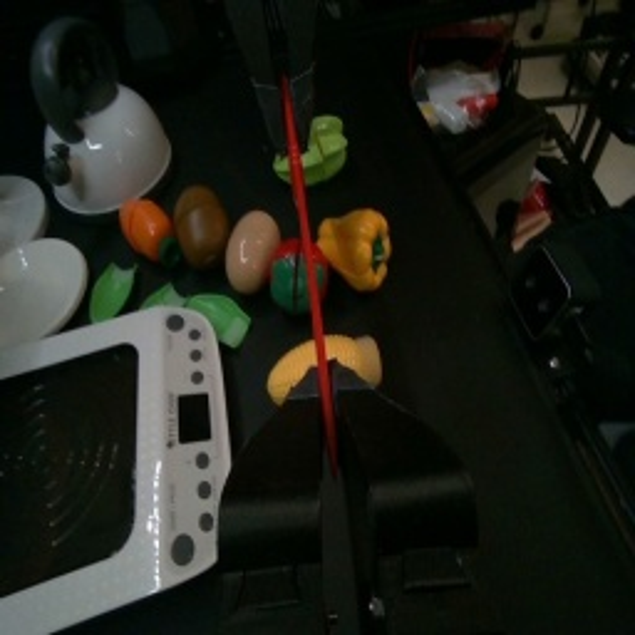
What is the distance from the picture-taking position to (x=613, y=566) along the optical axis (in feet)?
0.76

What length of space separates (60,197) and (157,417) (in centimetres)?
26.4

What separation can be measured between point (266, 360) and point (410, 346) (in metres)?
0.12

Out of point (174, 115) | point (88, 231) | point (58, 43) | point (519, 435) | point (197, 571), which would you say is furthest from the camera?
point (174, 115)

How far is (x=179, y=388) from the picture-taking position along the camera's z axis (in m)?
0.27

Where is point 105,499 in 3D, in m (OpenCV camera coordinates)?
(-0.127, 0.080, 0.230)

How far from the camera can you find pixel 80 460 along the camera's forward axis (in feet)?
0.80

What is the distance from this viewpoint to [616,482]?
9.90 inches

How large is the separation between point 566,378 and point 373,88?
1.165ft

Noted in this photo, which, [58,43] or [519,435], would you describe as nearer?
[519,435]

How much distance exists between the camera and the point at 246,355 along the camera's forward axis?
0.31 m

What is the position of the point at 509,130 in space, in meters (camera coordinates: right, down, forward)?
(0.380, -0.284, 0.767)

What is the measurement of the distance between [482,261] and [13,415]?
1.231 ft

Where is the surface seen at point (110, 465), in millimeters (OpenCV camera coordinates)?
(-129, 68, 240)

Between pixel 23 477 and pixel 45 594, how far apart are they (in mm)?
61

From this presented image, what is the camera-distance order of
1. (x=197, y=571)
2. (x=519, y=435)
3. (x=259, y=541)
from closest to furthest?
(x=259, y=541)
(x=197, y=571)
(x=519, y=435)

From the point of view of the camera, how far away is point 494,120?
2.568 ft

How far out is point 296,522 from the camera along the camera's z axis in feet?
0.23

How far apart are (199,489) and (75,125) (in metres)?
0.29

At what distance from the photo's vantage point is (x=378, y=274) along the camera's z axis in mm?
331

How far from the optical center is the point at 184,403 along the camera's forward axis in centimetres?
26.3

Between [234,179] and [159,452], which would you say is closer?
[159,452]

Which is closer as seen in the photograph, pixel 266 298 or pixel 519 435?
pixel 519 435
